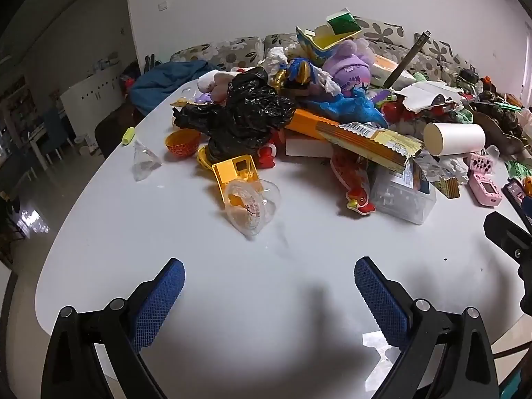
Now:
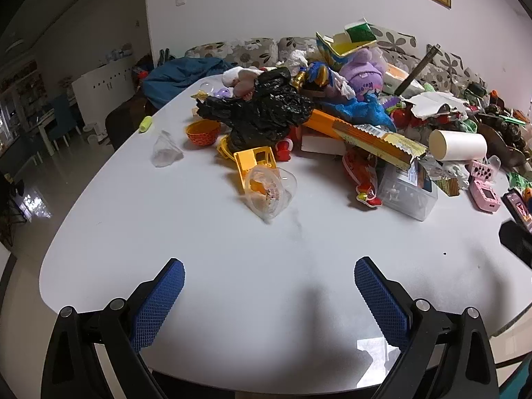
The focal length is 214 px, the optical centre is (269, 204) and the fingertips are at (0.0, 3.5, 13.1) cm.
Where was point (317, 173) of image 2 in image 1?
[304, 178]
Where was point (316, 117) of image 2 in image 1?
[299, 118]
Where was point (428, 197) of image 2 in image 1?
[426, 200]
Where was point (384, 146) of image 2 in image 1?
[375, 147]
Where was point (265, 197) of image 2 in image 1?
[246, 211]
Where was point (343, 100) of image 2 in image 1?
[328, 98]
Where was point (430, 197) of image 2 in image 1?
[428, 200]
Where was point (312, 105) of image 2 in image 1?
[294, 105]
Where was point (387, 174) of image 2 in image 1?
[379, 177]
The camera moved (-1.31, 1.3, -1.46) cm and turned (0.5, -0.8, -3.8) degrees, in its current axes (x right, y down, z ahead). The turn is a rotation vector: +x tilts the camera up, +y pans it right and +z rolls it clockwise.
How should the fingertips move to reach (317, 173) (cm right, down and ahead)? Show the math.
Match in image 1: (304, 178)
Lens distortion: small
With the camera's turn undone = (304, 178) rotated by (-0.5, 0.8, 3.8) degrees = (309, 182)
Parallax in y = 182 - 173 = 9 px, too small to triangulate
Depth by eye ≈ 23.4 cm
Right of the camera ≈ 5.3 cm
Down from the camera ≈ -3.6 cm
From the fingertips = (right, down, depth) - fingertips = (5.3, -3.6, 23.4) - (0.0, 3.5, 13.1) = (5.3, -7.1, 10.3) cm
Between the fingers? no
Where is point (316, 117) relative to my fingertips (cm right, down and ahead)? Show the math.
Match in image 1: (299, 118)
Lens distortion: small
With the camera's turn undone = (299, 118) rotated by (-0.5, 0.8, 3.8) degrees = (308, 122)
Parallax in x = 308 - 316 = -8 px, too small to triangulate
Depth by eye ≈ 22.2 cm
Right of the camera ≈ 5.2 cm
Down from the camera ≈ -9.8 cm
From the fingertips = (right, down, depth) - fingertips = (5.2, -9.8, 22.2) - (0.0, 3.5, 13.1) = (5.2, -13.3, 9.1) cm
Between the fingers? no
